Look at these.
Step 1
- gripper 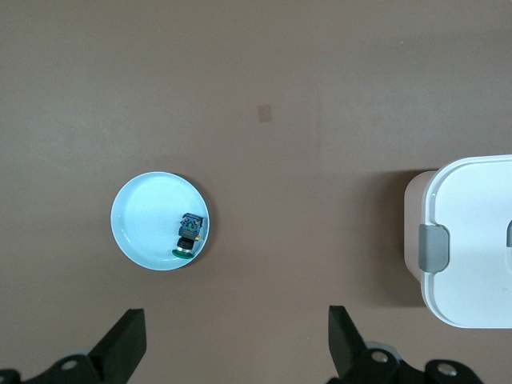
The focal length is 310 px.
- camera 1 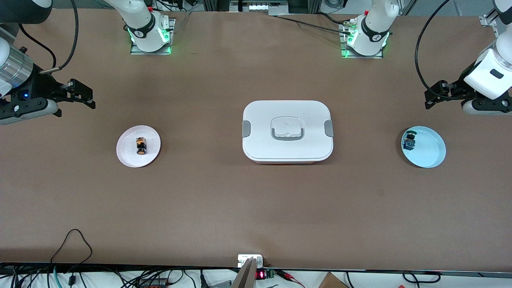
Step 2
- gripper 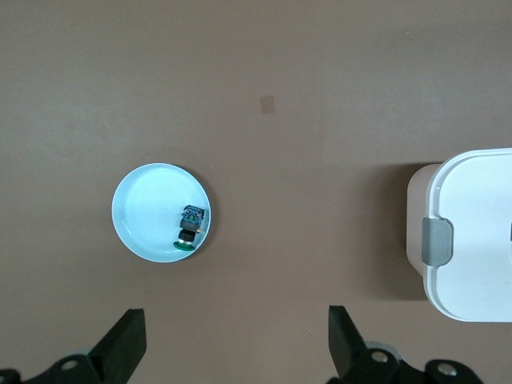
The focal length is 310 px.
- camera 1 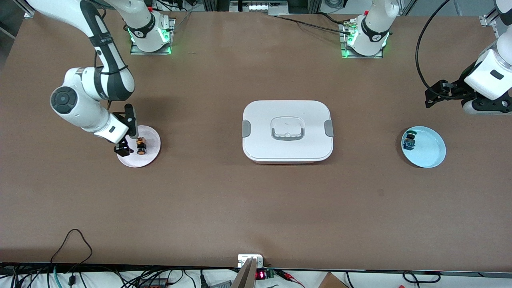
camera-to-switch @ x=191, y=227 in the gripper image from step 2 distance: 550 millimetres
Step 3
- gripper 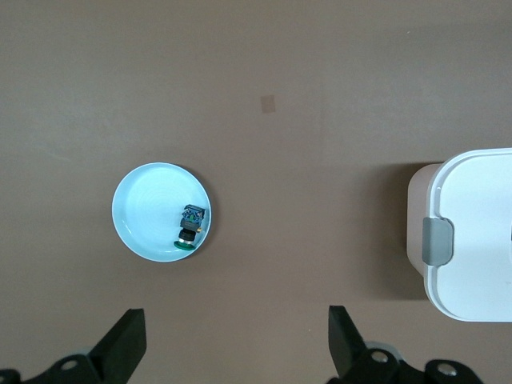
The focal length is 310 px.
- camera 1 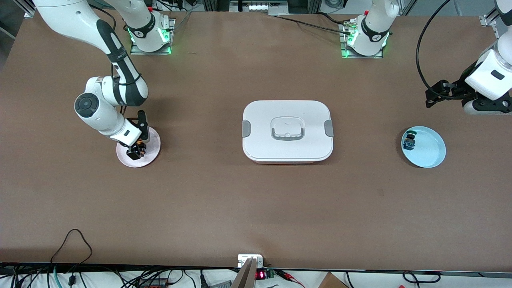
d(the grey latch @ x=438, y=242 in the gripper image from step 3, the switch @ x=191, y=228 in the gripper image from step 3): 386 millimetres
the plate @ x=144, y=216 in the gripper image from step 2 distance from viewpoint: 584 millimetres
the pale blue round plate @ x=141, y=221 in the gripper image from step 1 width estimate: 186 millimetres
